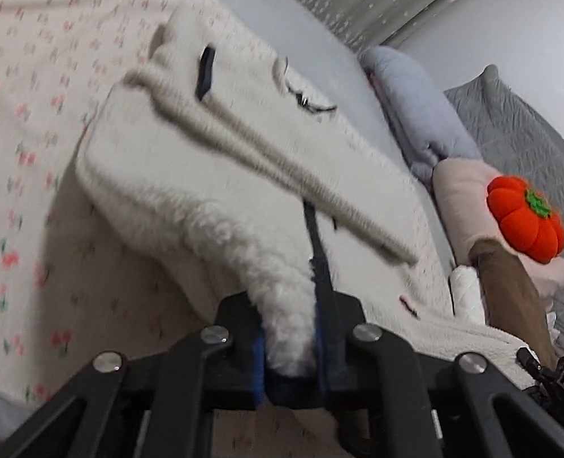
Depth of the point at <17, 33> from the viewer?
21.2 centimeters

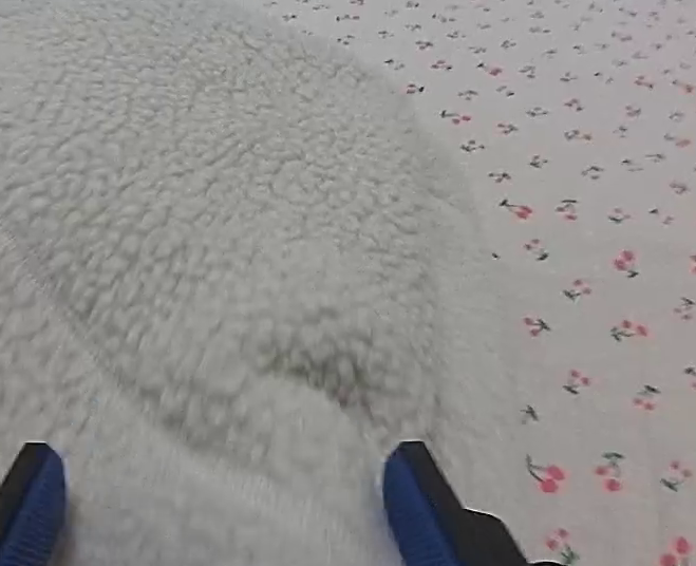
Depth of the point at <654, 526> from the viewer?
21.5 centimeters

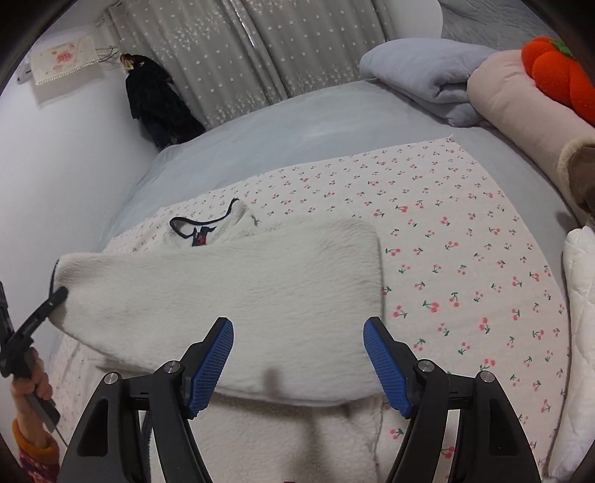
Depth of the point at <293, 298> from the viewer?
21.2 centimeters

